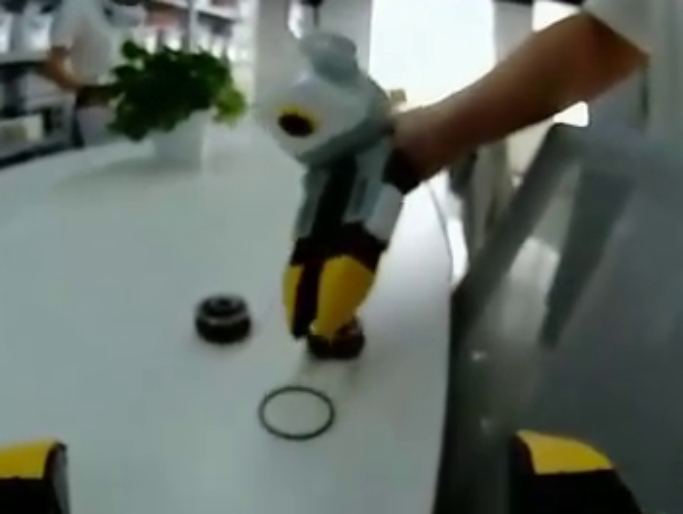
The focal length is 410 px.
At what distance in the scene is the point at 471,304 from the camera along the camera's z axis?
1.201ft

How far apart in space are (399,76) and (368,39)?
64.0 centimetres

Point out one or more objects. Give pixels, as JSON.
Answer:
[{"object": "ring", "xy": [296, 409]}]

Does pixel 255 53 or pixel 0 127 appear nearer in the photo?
pixel 0 127

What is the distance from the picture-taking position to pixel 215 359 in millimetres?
264

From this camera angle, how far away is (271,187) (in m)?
0.72

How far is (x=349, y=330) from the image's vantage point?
0.28m

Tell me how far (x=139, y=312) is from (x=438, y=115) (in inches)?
11.50

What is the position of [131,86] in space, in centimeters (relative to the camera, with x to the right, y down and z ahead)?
(-45.0, -37.8, 76.9)

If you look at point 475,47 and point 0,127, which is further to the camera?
point 475,47

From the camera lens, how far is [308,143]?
0.27 meters

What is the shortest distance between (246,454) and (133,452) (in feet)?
0.20

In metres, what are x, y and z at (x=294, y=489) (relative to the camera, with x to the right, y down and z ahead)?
(-0.019, 0.112, 0.177)

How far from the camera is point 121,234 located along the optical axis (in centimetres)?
46.4

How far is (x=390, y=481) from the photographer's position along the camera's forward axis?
0.19 m

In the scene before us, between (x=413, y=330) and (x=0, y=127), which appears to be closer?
(x=413, y=330)

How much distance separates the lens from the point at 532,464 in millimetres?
87

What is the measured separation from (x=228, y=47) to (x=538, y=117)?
14.817 feet
